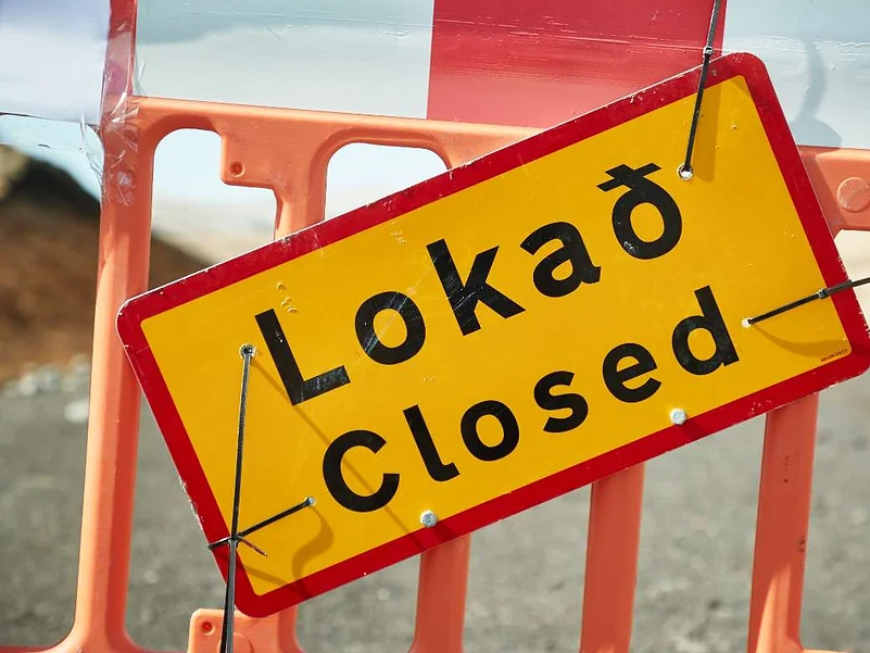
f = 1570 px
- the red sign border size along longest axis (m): 0.6
